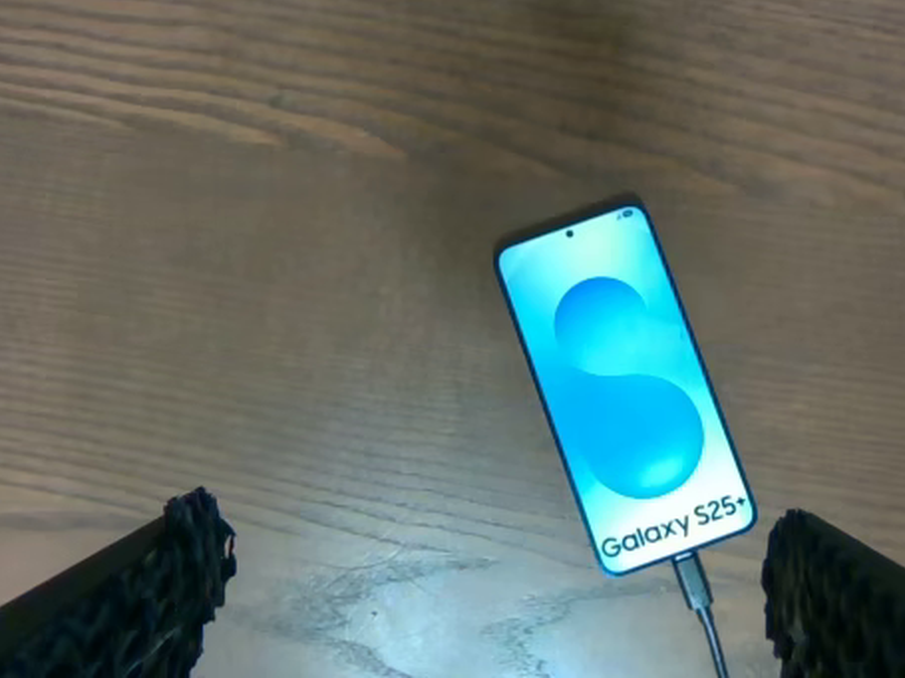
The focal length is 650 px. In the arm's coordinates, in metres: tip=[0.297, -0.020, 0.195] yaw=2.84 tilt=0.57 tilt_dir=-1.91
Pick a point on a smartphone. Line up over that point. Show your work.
Smartphone: at (643, 440)
Going straight down, the gripper lands at: (485, 443)
Gap right in the image ≈ 0.070 m
Gap up in the image ≈ 0.003 m
Image right, in the arm's axes = (cos(yaw), sin(yaw)) = (cos(2.84), sin(2.84)) = (-0.955, 0.297)
Image up, in the arm's axes = (-sin(yaw), cos(yaw)) = (-0.297, -0.955)
Move = gap right × image right + gap up × image up = 0.070 × (-0.955, 0.297) + 0.003 × (-0.297, -0.955) = (-0.068, 0.018) m
New position = tip + move = (0.297, -0.020) + (-0.068, 0.018) = (0.229, -0.002) m
Length of the move = √((-0.068)² + 0.018²) = 0.070 m
Lined up before the move (within 0.02 m)? 0.070 ≥ 0.02, so no
